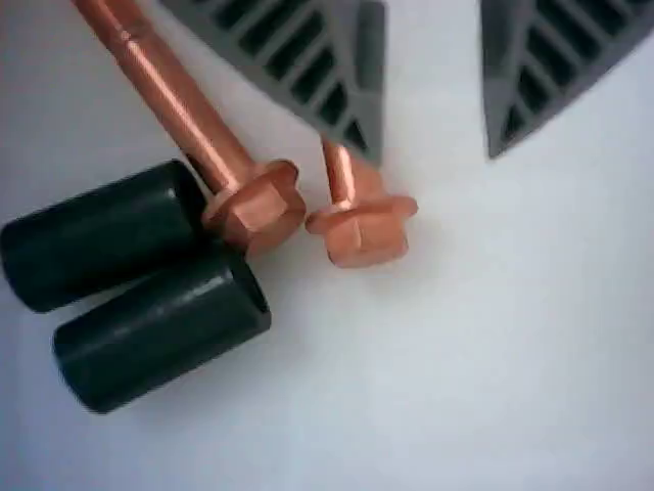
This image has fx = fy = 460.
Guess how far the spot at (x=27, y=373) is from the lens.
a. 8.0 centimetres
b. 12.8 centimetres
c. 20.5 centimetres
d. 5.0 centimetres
c

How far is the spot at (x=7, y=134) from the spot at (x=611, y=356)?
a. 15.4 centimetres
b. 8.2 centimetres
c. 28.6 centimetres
c

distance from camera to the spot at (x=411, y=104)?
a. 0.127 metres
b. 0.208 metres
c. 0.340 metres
b

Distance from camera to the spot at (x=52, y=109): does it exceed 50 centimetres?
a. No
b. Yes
a

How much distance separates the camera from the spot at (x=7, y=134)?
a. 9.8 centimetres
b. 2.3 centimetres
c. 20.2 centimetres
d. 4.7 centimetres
c

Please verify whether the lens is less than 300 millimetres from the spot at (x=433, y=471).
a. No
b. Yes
b

